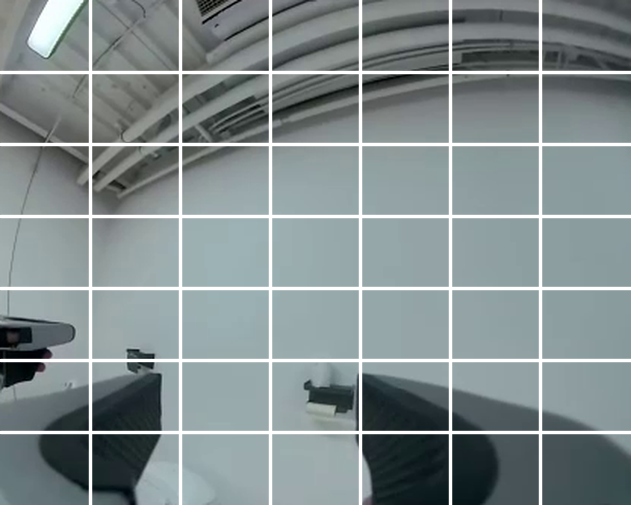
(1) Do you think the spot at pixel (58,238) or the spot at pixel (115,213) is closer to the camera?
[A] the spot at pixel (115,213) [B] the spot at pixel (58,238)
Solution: [B] the spot at pixel (58,238)
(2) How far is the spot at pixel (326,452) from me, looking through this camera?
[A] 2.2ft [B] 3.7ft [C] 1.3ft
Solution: [A] 2.2ft
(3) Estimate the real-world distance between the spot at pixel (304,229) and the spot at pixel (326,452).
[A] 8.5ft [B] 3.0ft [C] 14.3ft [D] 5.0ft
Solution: [B] 3.0ft
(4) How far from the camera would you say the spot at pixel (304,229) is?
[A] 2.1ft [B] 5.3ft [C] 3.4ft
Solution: [C] 3.4ft
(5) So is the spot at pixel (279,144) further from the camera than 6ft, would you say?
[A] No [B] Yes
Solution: [A] No
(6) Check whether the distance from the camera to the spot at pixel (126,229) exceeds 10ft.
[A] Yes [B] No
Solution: [B] No
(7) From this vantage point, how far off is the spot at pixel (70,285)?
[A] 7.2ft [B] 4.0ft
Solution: [B] 4.0ft
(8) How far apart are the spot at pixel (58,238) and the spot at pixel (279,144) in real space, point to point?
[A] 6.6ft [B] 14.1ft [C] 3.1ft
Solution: [A] 6.6ft
